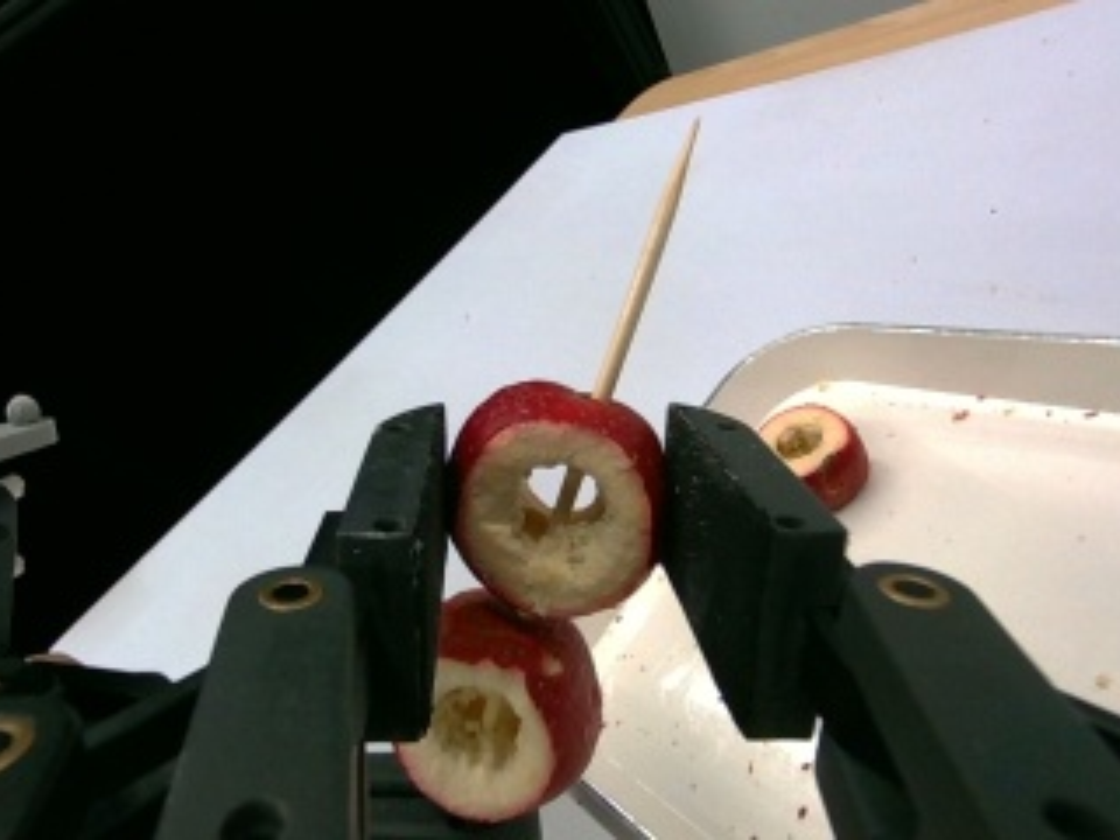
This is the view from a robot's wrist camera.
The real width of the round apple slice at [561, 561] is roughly 2.2 centimeters.
